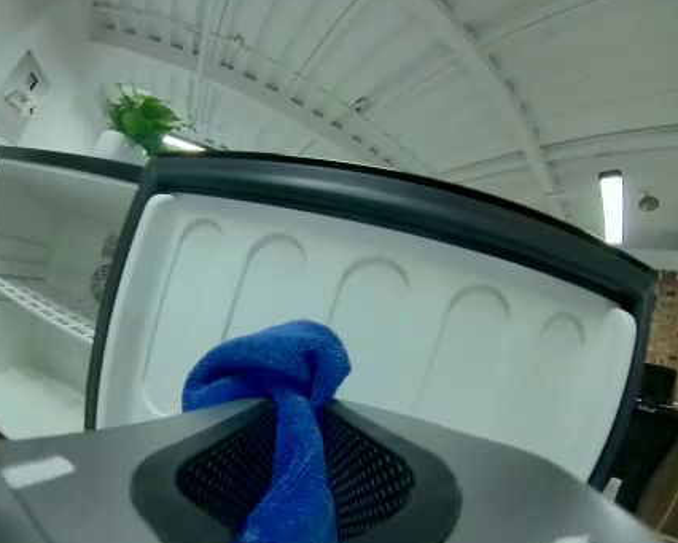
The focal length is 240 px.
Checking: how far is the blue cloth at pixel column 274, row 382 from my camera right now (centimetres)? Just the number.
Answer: 9.6
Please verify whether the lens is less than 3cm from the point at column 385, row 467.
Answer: nope
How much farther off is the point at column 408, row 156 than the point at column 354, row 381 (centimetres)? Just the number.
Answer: 243.9
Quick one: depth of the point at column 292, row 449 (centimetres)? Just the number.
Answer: 9.2
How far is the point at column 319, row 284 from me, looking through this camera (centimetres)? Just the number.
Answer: 13.8
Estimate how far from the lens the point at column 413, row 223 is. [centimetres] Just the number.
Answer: 13.2
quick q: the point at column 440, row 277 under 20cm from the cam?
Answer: yep
